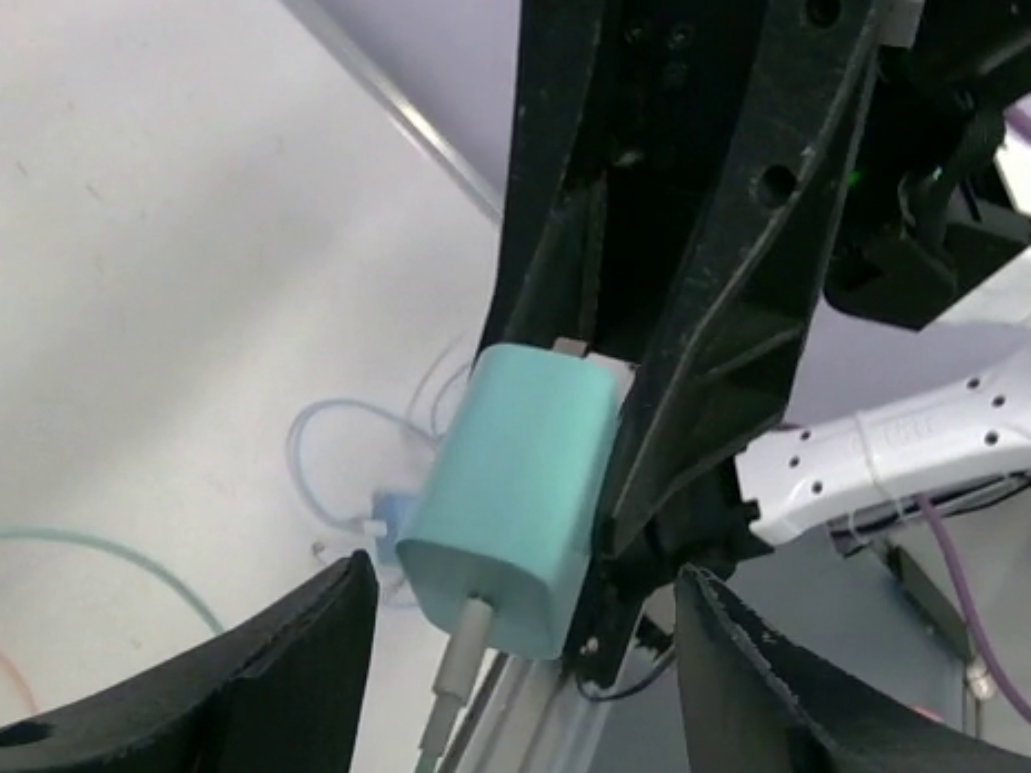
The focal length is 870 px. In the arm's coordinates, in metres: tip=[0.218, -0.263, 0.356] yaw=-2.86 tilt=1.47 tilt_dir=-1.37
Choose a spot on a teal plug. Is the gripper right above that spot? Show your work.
Teal plug: at (514, 496)
Spot straight below the gripper: (524, 582)
Error right in the image ~ -0.010 m
Error up in the image ~ 0.009 m
Image right, in the arm's axes = (cos(yaw), sin(yaw)) = (cos(-2.86), sin(-2.86)) = (-0.961, -0.278)
Image up, in the arm's axes = (-sin(yaw), cos(yaw)) = (0.278, -0.961)
Move = error right * image right + error up * image up = -0.010 * (-0.961, -0.278) + 0.009 * (0.278, -0.961) = (0.012, -0.006) m
Target = tip + move = (0.218, -0.263) + (0.012, -0.006) = (0.230, -0.269) m
Length of the move = sqrt(0.012**2 + (-0.006)**2) = 0.013 m
Lined up (within 0.02 m)? 0.013 < 0.02, so yes
